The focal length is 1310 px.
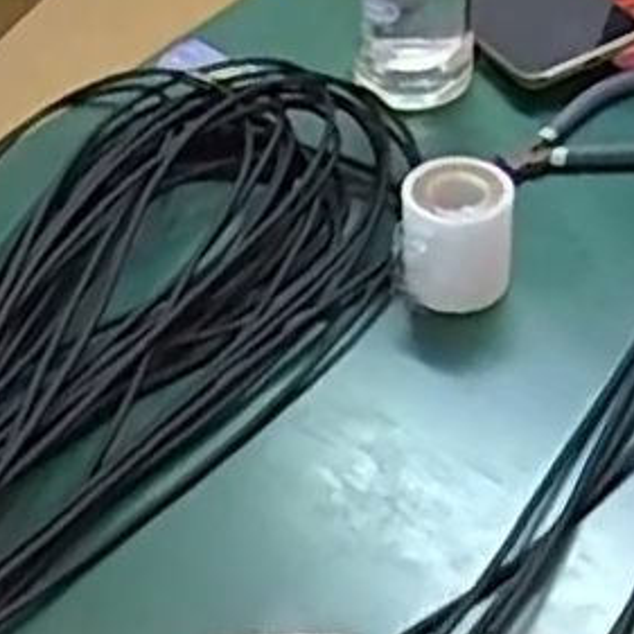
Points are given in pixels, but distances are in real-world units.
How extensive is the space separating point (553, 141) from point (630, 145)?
0.04m

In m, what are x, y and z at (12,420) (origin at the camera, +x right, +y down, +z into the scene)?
(-0.121, 0.041, 0.522)

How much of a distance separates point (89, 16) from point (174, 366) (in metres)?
1.05

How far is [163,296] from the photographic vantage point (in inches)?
22.64

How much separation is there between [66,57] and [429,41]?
91.7 cm

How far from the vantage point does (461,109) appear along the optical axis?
69.2 cm

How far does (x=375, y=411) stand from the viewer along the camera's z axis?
546mm

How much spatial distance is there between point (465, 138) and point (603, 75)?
9.0 cm

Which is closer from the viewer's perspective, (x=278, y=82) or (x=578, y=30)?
(x=278, y=82)

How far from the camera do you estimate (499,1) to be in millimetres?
769

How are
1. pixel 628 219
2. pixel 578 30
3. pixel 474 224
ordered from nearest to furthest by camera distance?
pixel 474 224 < pixel 628 219 < pixel 578 30

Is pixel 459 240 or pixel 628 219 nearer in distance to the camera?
pixel 459 240

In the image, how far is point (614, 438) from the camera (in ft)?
1.73

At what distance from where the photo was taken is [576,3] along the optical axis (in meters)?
0.74

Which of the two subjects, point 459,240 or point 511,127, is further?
point 511,127

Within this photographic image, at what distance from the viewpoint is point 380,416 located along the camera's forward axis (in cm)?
54.6

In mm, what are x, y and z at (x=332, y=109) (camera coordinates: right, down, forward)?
(8, -104, 653)

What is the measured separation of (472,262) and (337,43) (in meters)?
0.19

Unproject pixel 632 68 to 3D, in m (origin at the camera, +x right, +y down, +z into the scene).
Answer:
(0.170, -0.133, 0.702)

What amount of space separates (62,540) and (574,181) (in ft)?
1.00

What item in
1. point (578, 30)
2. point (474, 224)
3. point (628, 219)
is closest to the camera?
point (474, 224)

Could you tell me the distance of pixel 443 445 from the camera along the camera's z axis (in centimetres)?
53.3

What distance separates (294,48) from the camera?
0.72 meters
